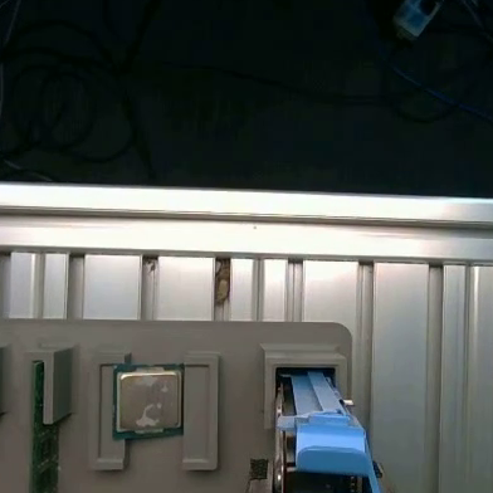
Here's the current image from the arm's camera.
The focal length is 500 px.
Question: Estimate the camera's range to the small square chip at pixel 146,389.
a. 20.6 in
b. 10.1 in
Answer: b.

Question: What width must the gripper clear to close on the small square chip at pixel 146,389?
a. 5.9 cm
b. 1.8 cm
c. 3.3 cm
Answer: c.

